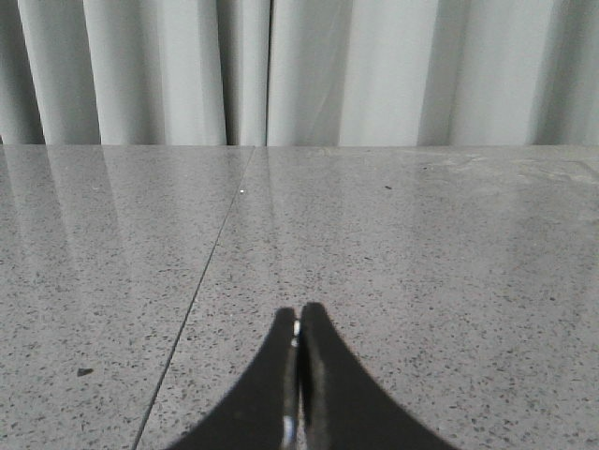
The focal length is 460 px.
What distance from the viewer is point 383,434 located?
2.47 inches

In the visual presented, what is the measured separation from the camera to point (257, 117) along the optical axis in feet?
2.194

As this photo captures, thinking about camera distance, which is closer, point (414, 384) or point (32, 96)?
point (414, 384)

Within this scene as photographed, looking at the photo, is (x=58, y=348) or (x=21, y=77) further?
(x=21, y=77)

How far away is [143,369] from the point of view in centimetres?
24.4

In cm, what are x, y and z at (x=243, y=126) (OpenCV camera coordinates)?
(-7.8, -12.9, 67.7)

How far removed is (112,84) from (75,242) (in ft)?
1.200

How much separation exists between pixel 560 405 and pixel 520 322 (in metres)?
0.067

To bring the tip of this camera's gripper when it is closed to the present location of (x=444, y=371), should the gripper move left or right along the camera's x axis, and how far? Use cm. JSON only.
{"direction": "right", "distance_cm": 7.4}

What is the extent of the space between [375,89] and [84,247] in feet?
1.488

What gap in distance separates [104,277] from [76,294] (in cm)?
2.5

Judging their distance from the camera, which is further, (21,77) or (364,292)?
(21,77)

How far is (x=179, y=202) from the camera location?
18.49 inches

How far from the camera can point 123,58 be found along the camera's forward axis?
66.4 centimetres

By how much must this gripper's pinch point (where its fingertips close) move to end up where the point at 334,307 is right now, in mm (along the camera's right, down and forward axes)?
(21, 28, 181)

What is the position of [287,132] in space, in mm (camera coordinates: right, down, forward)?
(-13, -120, 680)

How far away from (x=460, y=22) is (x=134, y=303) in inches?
22.03

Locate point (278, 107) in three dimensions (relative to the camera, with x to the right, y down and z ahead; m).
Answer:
(-0.026, -0.153, 0.663)

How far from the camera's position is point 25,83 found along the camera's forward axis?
2.278ft

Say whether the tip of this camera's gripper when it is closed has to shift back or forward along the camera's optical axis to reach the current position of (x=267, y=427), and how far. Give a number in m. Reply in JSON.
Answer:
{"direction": "back", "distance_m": 0.051}

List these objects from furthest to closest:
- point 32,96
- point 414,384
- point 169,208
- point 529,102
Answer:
point 32,96
point 529,102
point 169,208
point 414,384

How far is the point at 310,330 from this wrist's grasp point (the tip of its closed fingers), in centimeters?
2.1

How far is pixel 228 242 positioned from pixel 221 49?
37.8 cm

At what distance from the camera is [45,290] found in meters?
0.316

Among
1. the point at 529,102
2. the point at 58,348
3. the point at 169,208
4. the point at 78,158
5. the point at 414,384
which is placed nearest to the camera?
the point at 414,384

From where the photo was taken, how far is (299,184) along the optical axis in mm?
527

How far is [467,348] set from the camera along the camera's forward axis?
260 mm
